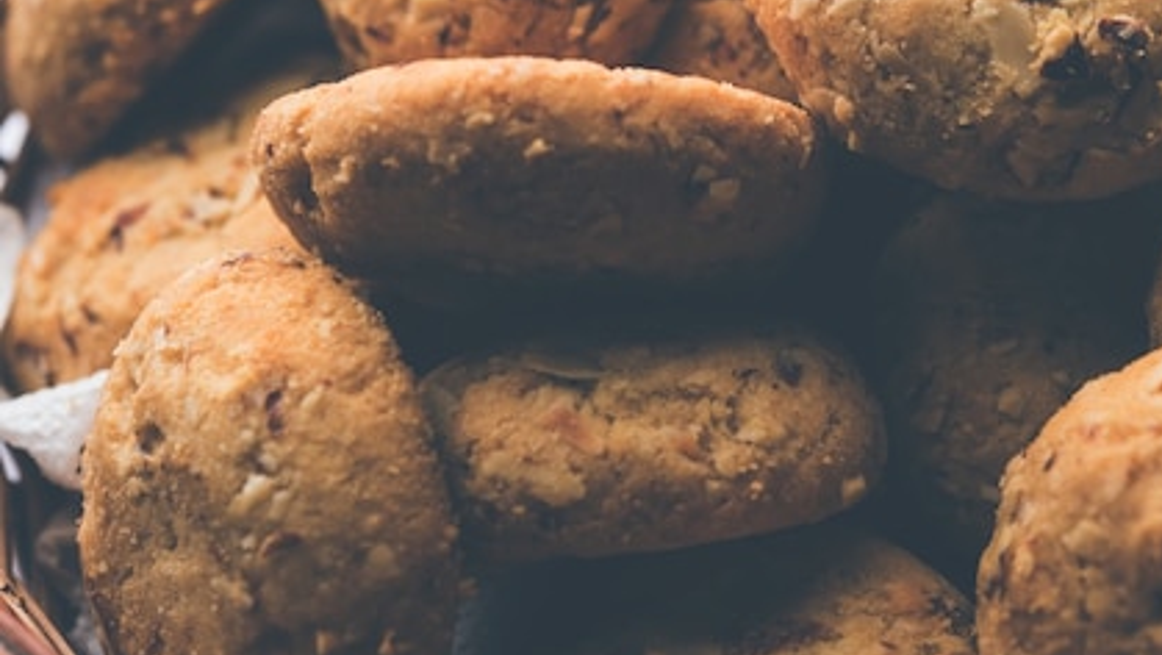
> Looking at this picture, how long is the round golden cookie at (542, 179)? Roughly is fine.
It measures roughly 5 cm.
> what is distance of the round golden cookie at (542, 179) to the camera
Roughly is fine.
Depth: 27 cm.
